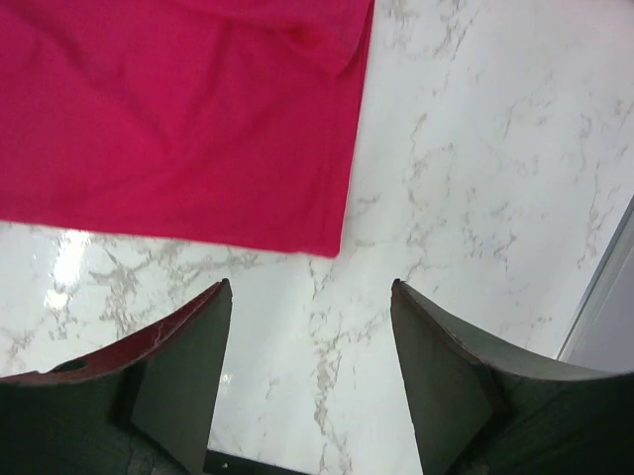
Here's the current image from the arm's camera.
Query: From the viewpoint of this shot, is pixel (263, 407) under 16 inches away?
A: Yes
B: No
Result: A
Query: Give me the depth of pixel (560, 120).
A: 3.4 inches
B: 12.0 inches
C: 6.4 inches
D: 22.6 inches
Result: B
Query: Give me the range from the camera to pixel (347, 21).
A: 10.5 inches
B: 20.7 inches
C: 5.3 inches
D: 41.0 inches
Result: A
